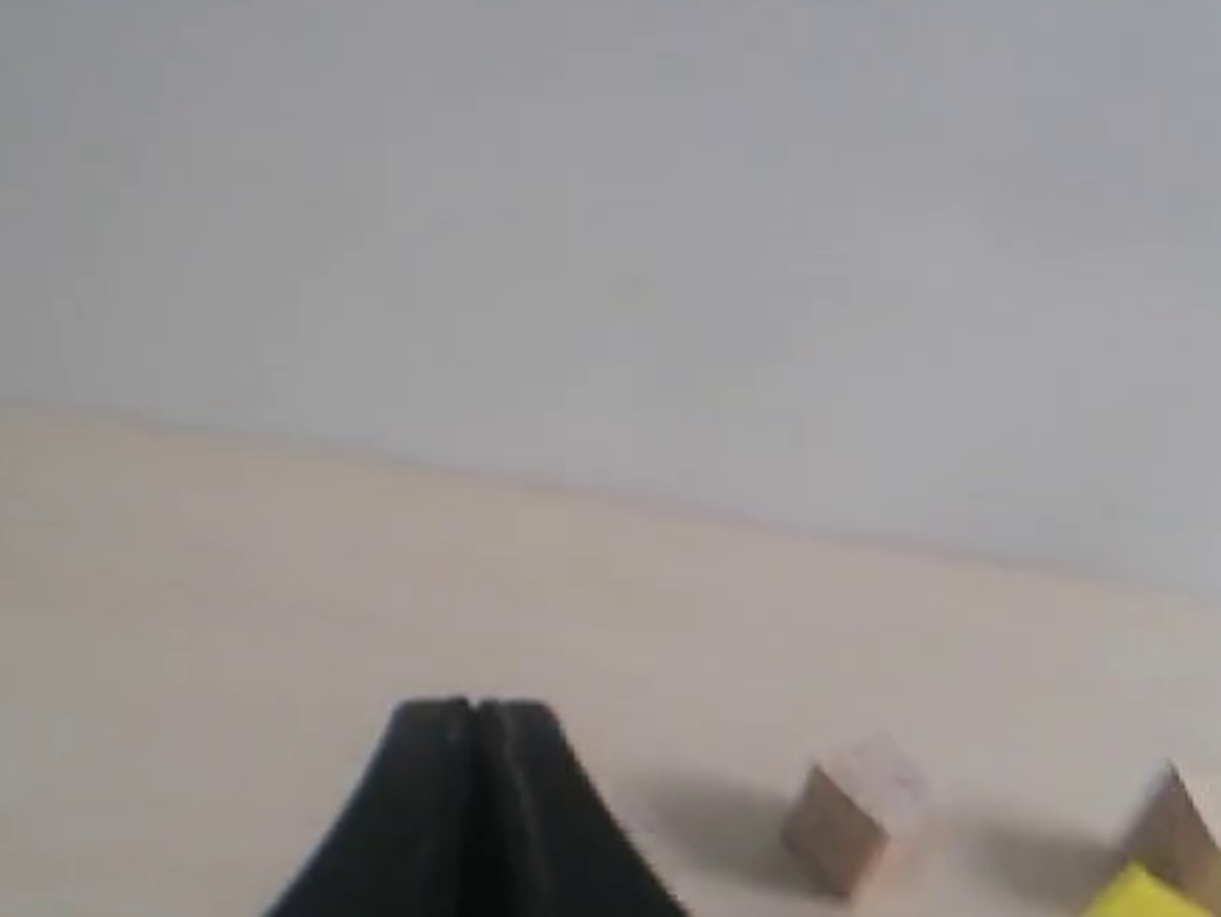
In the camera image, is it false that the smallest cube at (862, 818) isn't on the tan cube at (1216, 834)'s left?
yes

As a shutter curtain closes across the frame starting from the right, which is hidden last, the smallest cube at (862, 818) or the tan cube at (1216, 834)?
the smallest cube

